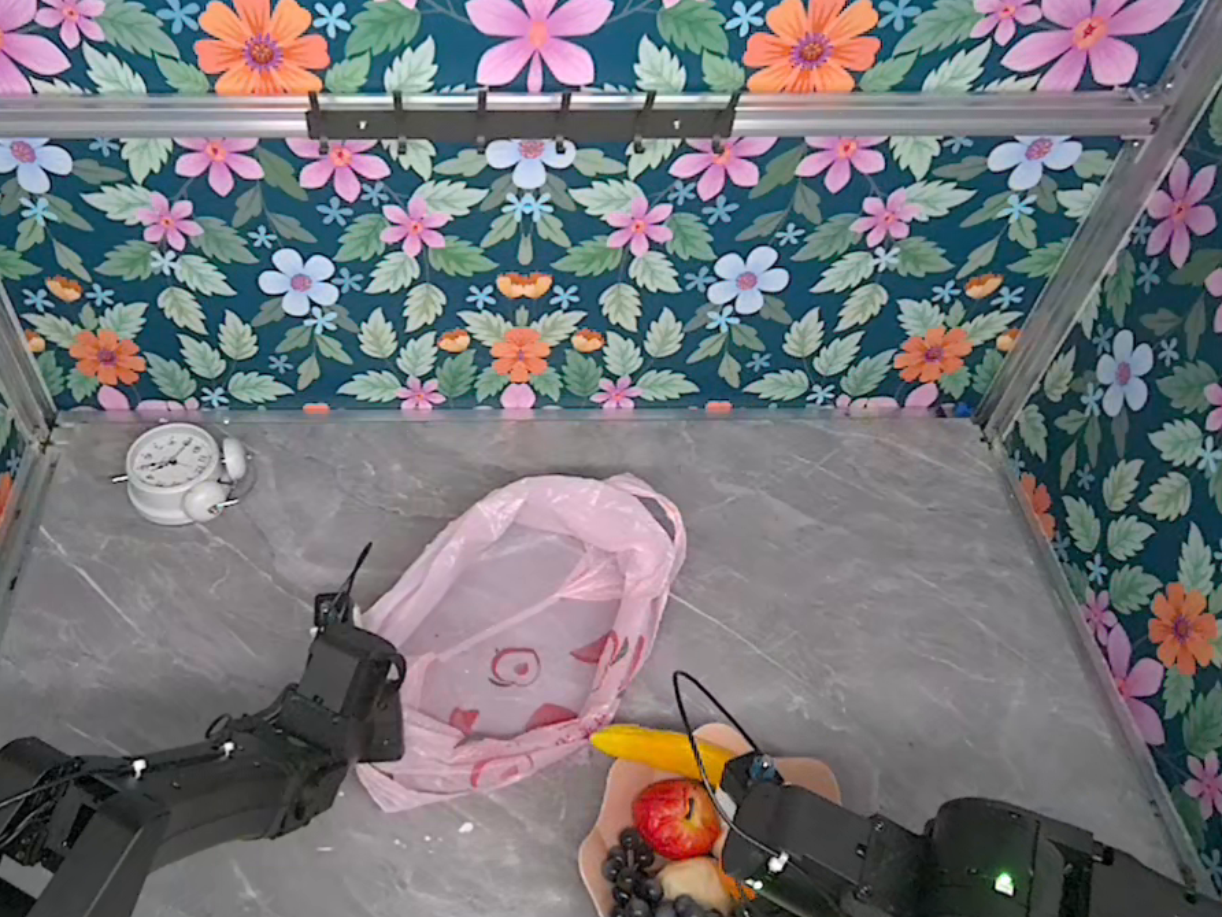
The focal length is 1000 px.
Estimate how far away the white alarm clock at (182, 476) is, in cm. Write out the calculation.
Opposite edges: (157, 525), (206, 427)
Physical size ≈ 12.4 cm
Apparent size = sqrt((206 - 157)^2 + (525 - 427)^2) = 110 px
Depth = focal length * physical size / apparent size = 1000 * 12.4 / 110 = 112.7 cm
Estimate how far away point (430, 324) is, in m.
1.17
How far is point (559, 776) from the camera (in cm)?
93.9
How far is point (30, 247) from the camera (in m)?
1.08
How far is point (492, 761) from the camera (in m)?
0.89
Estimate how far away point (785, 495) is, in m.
1.16
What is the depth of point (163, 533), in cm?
112.3
